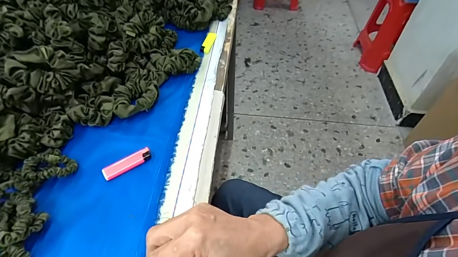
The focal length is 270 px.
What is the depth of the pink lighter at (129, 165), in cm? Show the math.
Edges: (103, 175), (150, 152)
True size ≈ 8.8 cm
Size in pixels = √((150 − 103)² + (175 − 152)²) = 52 px
Depth = focal length × true size / size in pixels = 270 × 8.8 / 52 = 45.7 cm
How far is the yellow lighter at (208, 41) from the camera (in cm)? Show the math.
Edges: (213, 32), (203, 52)
True size ≈ 5.9 cm
Size in pixels = √((213 − 203)² + (52 − 32)²) = 22 px
Depth = focal length × true size / size in pixels = 270 × 5.9 / 22 = 72.4 cm
